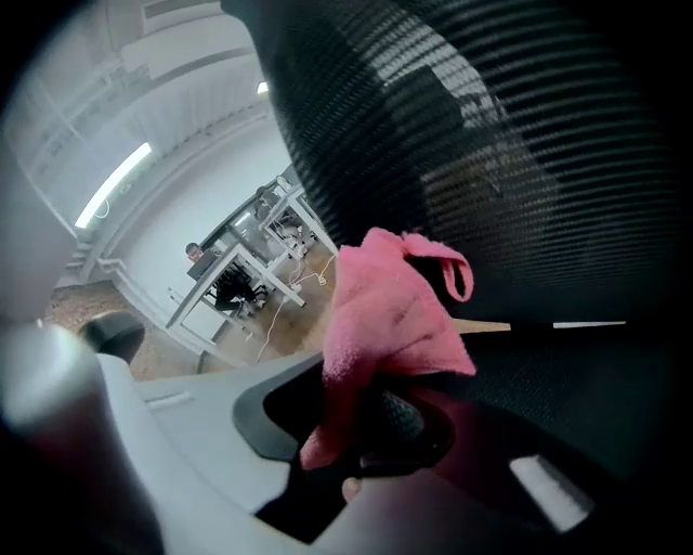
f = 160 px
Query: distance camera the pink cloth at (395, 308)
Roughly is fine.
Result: Roughly 3 in
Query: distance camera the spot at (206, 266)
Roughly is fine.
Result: Roughly 57 in
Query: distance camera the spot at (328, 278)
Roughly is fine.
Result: Roughly 58 in
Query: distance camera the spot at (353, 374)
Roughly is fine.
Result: Roughly 3 in
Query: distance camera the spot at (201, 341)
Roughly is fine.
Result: Roughly 35 in
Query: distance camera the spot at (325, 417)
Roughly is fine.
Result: Roughly 3 in
